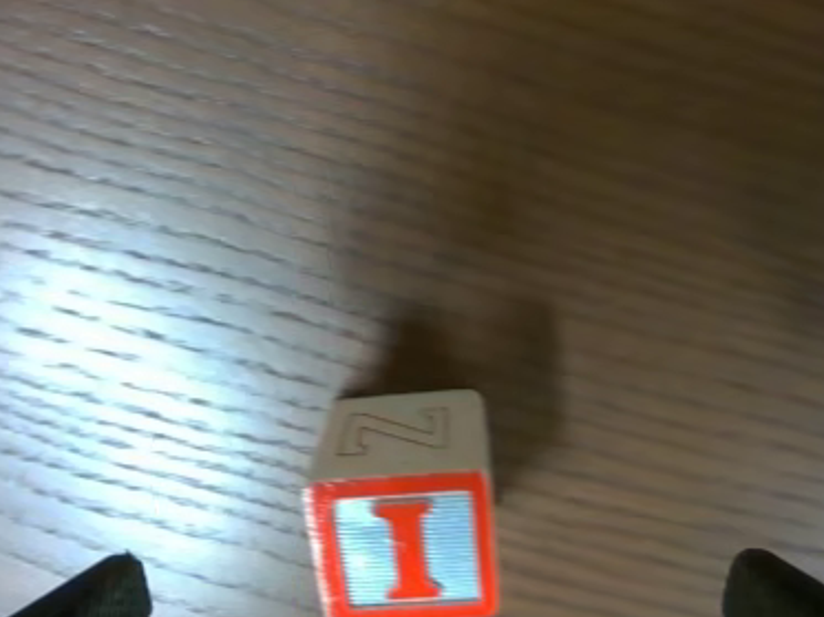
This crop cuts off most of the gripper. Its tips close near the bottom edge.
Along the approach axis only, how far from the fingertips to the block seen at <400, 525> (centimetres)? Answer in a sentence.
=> The axial distance from the jaws to the block seen at <400, 525> is 2.3 cm.
